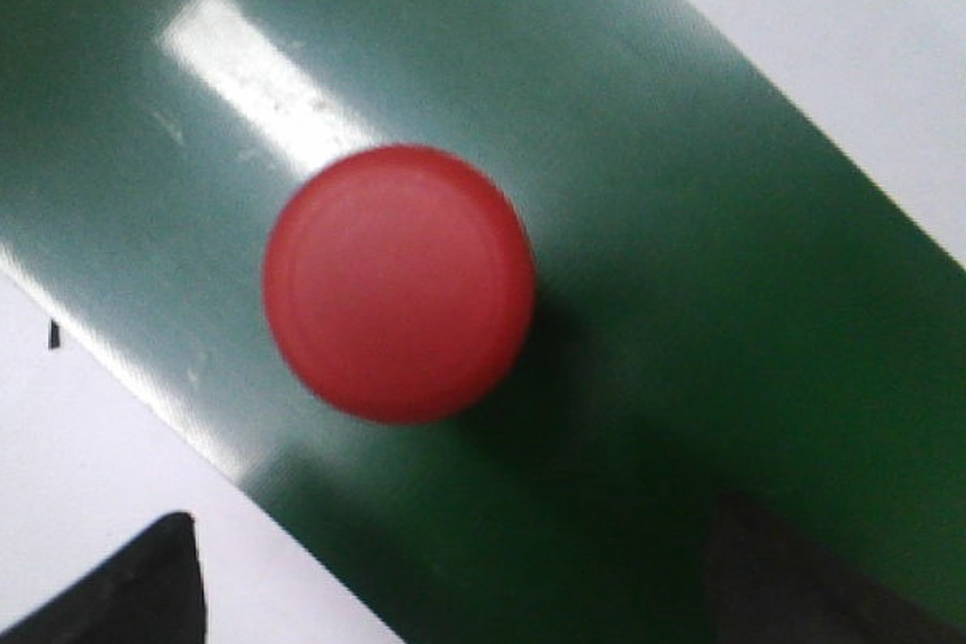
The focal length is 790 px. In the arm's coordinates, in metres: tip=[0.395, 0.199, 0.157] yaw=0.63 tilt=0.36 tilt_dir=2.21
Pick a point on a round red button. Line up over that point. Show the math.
Round red button: at (400, 267)
Spot straight below the gripper: (466, 488)
Error right in the image ≈ -0.007 m
Error up in the image ≈ 0.042 m
Image right, in the arm's axes = (cos(yaw), sin(yaw)) = (cos(0.63), sin(0.63)) = (0.808, 0.589)
Image up, in the arm's axes = (-sin(yaw), cos(yaw)) = (-0.589, 0.808)
Move = error right · image right + error up · image up = -0.007 · (0.808, 0.589) + 0.042 · (-0.589, 0.808) = (-0.030, 0.030) m
Target = tip + move = (0.395, 0.199) + (-0.030, 0.030) = (0.365, 0.229) m
Length of the move = √((-0.030)² + 0.030²) = 0.042 m
Lined up before moving (within 0.02 m)? 0.042 ≥ 0.02, so no
